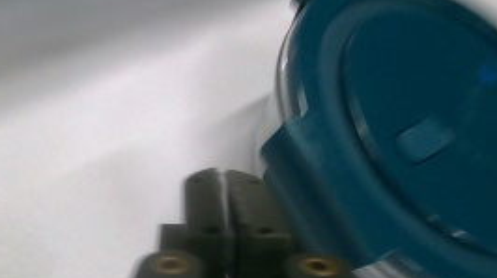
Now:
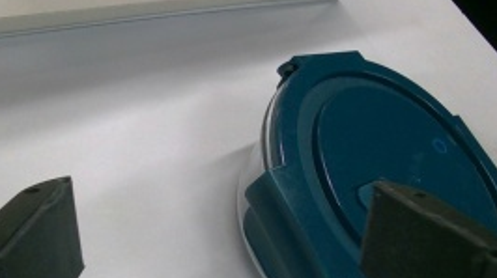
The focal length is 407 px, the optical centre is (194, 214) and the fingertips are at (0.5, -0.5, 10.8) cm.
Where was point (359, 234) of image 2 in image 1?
[403, 191]
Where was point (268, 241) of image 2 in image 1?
[291, 208]
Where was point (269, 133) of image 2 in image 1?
[285, 77]
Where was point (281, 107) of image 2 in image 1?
[297, 44]
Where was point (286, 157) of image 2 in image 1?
[307, 104]
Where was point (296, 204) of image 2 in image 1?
[321, 159]
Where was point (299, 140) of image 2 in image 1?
[322, 82]
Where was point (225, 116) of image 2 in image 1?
[235, 65]
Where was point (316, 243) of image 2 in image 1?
[350, 206]
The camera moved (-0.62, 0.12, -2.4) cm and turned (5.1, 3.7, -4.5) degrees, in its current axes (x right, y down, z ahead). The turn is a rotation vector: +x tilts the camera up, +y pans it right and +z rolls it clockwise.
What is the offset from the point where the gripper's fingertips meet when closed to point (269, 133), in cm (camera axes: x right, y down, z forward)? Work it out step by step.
Match in image 1: (285, 77)
Lens distortion: small
With the camera's turn undone = (285, 77) rotated by (-5.1, -3.7, 4.5) degrees = (265, 124)
Parallax in y = 124 - 133 = -9 px, too small to triangulate
Estimated depth ~ 16.5 cm
Right of the camera = (x - centre x) * depth / focal length = (269 - 194) * 16.5 / 407 = 3.0 cm
Down from the camera = (y - centre y) * depth / focal length = (133 - 214) * 16.5 / 407 = -3.3 cm
From the fingertips = (right, down, depth) - fingertips = (3.0, -3.3, 16.5) - (0.5, -0.5, 10.8) = (2.5, -2.8, 5.7) cm
Between the fingers? no
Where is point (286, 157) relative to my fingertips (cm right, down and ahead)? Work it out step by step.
Match in image 1: (307, 104)
Lens distortion: small
With the camera's turn undone = (307, 104) rotated by (-5.1, -3.7, 4.5) degrees = (284, 151)
Parallax in y = 151 - 157 = -6 px, too small to triangulate
Estimated depth ~ 15.7 cm
Right of the camera = (x - centre x) * depth / focal length = (286 - 194) * 15.7 / 407 = 3.5 cm
Down from the camera = (y - centre y) * depth / focal length = (157 - 214) * 15.7 / 407 = -2.2 cm
From the fingertips = (right, down, depth) - fingertips = (3.5, -2.2, 15.7) - (0.5, -0.5, 10.8) = (3.0, -1.7, 4.9) cm
Between the fingers? no
